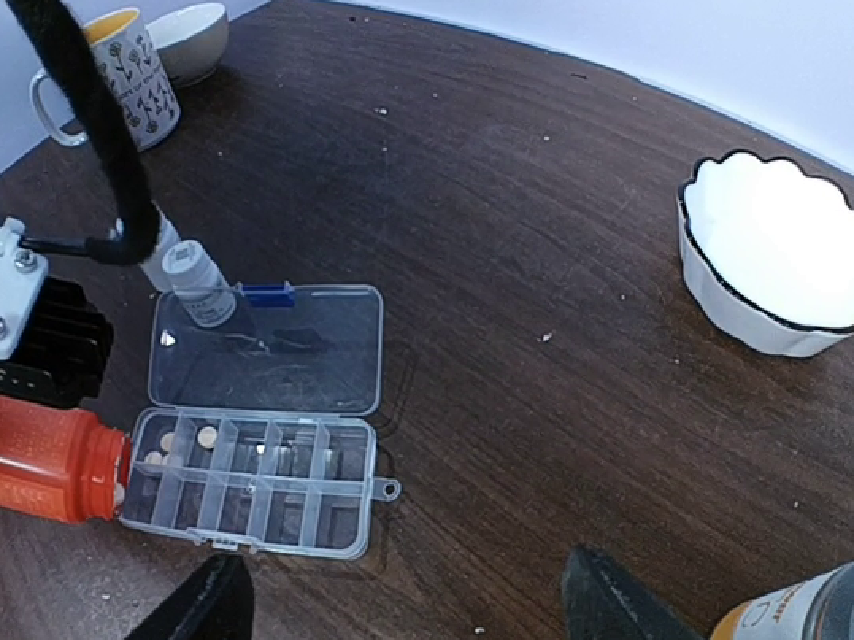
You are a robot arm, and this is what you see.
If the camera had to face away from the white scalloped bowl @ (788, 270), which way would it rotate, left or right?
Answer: left
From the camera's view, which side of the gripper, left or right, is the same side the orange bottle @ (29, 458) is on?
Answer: left
